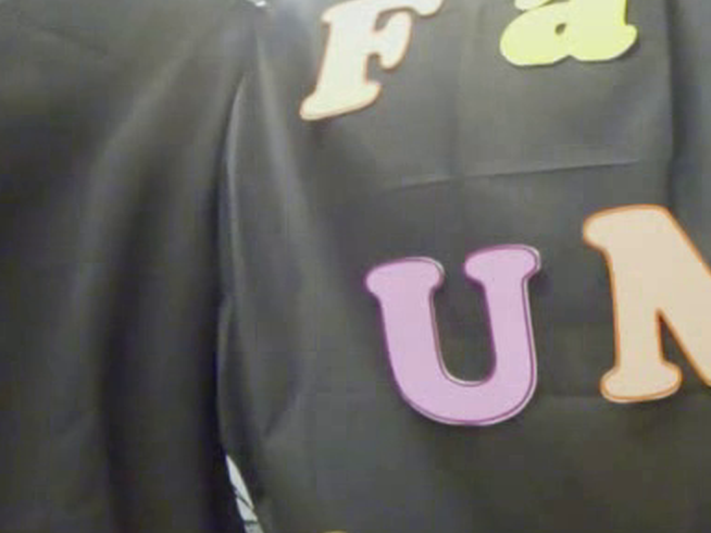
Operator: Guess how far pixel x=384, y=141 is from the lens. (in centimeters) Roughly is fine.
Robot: 121
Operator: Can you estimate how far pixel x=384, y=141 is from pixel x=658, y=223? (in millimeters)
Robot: 579
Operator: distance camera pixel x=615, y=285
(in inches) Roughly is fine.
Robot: 35
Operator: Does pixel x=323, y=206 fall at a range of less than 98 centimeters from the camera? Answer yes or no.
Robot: no
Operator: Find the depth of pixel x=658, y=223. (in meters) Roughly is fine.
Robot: 0.87
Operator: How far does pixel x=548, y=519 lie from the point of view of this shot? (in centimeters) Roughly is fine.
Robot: 87
